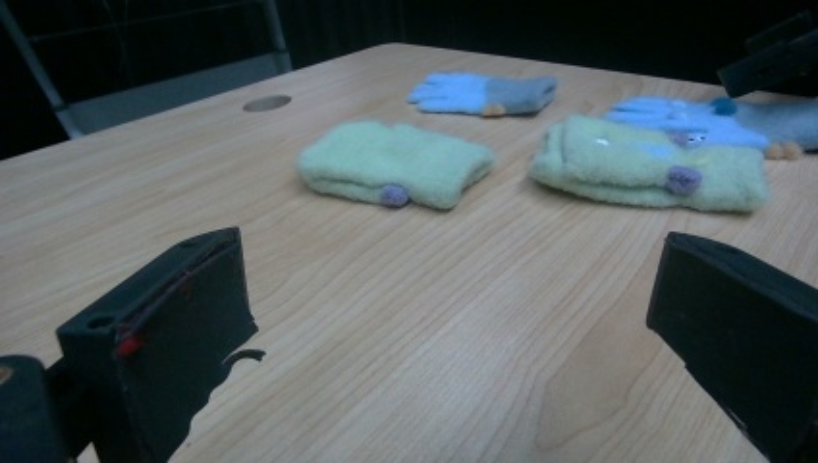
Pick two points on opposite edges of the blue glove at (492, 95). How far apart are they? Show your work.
Physical size ≈ 12.8 cm
Edges: (412, 91), (552, 98)
Apparent size = sqrt((552 - 412)^2 + (98 - 91)^2) = 140 px
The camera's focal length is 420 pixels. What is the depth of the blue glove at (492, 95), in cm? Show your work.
Depth = focal length * physical size / apparent size = 420 * 12.8 / 140 = 38.4 cm
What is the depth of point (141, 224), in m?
0.255
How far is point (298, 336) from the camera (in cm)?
17.1
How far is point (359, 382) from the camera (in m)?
0.151
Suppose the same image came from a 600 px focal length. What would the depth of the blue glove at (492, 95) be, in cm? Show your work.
Depth = focal length * physical size / apparent size = 600 * 12.8 / 140 = 54.9 cm
